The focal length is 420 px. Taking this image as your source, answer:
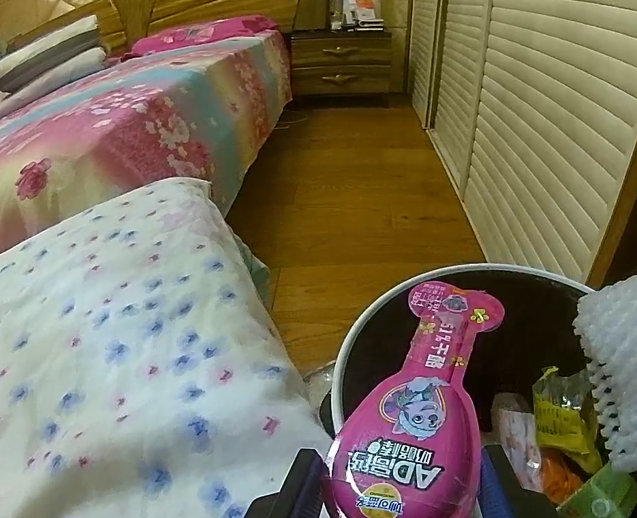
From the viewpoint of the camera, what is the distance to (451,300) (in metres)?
0.142

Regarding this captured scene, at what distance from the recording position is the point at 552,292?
0.257m

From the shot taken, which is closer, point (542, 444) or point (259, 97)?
point (542, 444)

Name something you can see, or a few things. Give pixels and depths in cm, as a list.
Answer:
- slatted wardrobe (545,88): 73.2 cm
- pink snack wrapper (415,430): 10.2 cm
- pink floral cover (122,123): 63.0 cm
- wooden floor (368,191): 141.8 cm
- bedside cabinet (344,58): 226.9 cm

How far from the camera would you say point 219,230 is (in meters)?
0.322

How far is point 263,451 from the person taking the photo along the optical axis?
0.155 meters

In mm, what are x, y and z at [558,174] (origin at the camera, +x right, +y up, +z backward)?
(424, 176, -691)

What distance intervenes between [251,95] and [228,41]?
0.459 meters

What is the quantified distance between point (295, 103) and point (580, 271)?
6.956ft

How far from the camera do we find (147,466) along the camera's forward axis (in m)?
0.152

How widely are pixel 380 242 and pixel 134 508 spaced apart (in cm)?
106.3

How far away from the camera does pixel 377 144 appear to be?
177.8 cm

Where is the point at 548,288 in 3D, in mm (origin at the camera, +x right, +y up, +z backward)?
(152, -15, -257)

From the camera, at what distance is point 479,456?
9.5 cm

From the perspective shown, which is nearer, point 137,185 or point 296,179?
point 137,185

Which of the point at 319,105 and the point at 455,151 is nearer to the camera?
the point at 455,151

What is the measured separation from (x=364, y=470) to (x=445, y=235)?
3.747 ft

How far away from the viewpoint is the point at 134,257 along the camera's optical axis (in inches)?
11.11
